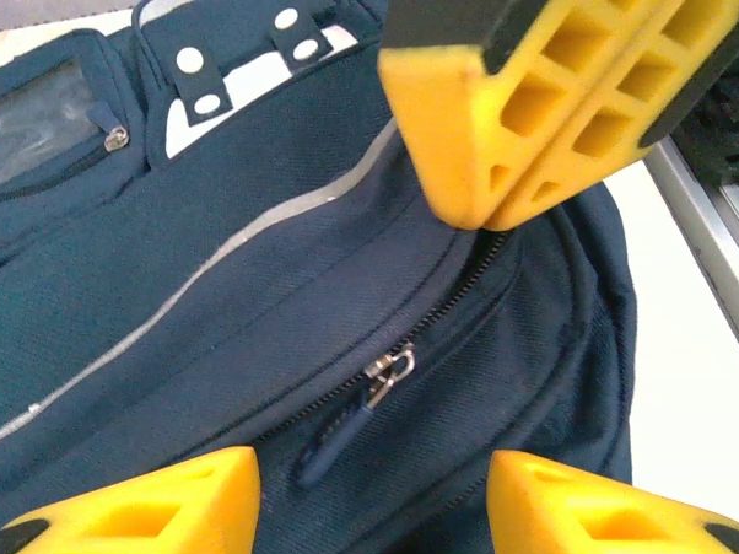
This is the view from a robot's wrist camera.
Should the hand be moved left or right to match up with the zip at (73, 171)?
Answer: Left
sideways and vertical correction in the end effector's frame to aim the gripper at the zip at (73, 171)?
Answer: Left 6.2 in and up 0.9 in
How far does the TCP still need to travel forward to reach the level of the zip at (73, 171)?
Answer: 7.2 in
